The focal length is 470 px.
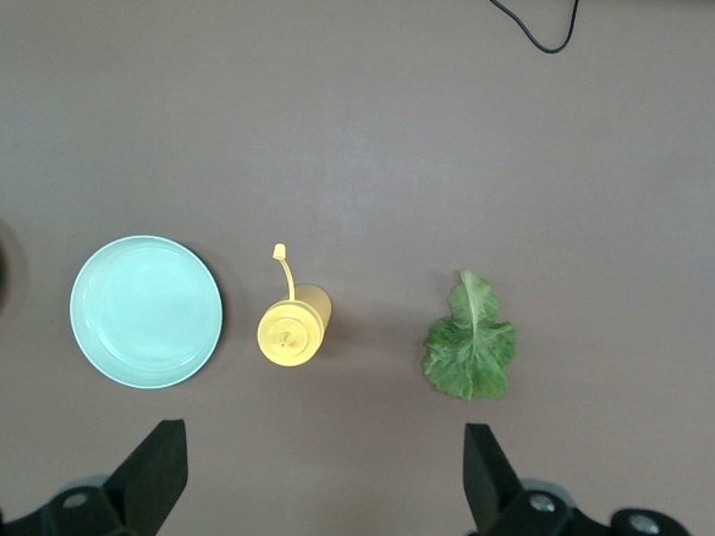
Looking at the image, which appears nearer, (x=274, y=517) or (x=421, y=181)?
(x=421, y=181)

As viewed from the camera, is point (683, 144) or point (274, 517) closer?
point (683, 144)

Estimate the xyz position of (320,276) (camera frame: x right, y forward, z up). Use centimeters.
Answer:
(-4.8, 61.9, -1.1)

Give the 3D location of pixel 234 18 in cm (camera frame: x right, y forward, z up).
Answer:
(-15.8, 59.8, 31.9)

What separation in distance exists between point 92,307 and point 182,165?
0.722ft

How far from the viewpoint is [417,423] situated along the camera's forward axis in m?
0.631

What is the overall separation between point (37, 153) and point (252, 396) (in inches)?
16.88

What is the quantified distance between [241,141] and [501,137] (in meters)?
0.334

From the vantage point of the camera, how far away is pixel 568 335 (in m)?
0.615

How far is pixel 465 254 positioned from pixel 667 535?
1.738 feet

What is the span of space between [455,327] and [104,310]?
1.505 ft

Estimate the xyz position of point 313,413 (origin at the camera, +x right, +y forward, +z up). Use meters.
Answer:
(-0.059, 0.634, -0.194)

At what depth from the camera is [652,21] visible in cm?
58.2

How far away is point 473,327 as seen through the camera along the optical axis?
1.946ft

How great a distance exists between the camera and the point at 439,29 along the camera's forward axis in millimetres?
591

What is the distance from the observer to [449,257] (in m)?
0.612

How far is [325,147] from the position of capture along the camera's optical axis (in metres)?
0.606

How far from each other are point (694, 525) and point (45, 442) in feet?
2.909

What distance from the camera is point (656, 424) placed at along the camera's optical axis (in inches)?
24.41

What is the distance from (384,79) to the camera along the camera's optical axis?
1.962 feet
